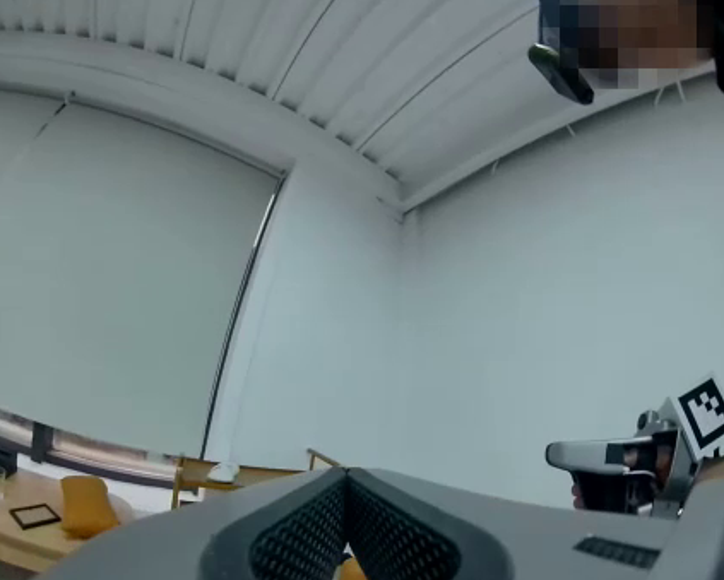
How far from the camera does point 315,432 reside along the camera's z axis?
1.285m

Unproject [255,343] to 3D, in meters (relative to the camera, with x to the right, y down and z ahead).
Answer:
(-0.550, 0.263, 1.250)

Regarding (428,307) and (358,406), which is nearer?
(358,406)

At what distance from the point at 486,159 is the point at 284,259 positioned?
152.4 cm

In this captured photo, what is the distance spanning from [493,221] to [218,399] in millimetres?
1946

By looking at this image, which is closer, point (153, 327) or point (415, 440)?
point (153, 327)

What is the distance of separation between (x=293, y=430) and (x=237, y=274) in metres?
0.970

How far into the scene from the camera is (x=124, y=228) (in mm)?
1131

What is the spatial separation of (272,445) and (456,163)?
224.4 cm

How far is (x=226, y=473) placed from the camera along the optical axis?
81.3 centimetres

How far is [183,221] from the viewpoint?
53.38 inches

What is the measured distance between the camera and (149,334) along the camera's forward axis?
42.54 inches

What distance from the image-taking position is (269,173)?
5.946 feet

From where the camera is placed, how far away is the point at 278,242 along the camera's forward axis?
149.9cm

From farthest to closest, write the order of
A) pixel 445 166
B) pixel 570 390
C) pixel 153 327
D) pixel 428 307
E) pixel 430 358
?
pixel 445 166 → pixel 428 307 → pixel 430 358 → pixel 153 327 → pixel 570 390

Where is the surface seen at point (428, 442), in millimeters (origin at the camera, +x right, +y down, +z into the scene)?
(397, 859, 1292)

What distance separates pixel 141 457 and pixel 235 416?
0.617 meters

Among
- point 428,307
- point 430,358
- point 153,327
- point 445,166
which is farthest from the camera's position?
point 445,166

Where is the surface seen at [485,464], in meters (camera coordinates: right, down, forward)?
(0.623, 0.827, 1.016)

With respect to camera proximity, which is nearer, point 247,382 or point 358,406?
point 247,382

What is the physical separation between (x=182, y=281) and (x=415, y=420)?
158.6 cm

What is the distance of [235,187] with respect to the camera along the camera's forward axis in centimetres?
162.3

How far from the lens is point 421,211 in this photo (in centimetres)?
221.7
